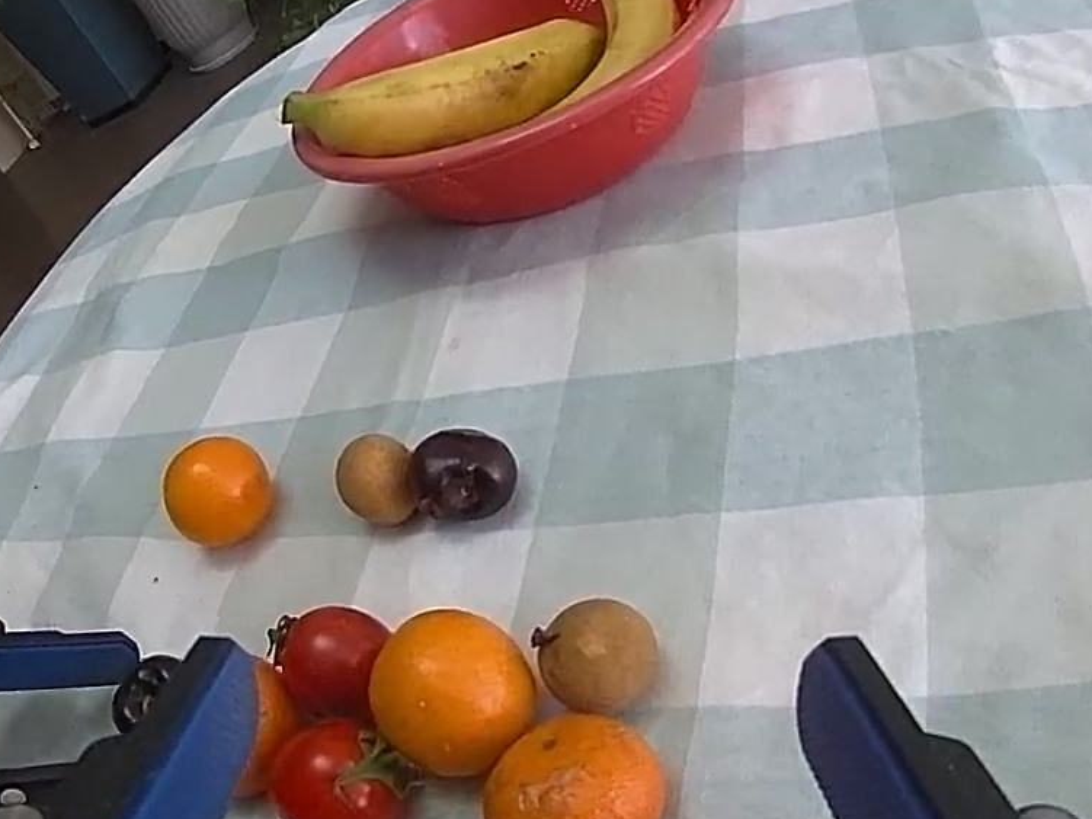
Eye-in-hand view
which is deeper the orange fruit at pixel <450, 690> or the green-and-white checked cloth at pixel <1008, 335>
the green-and-white checked cloth
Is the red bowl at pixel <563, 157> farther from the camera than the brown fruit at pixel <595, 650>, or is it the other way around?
the red bowl
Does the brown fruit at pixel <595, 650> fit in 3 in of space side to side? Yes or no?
yes
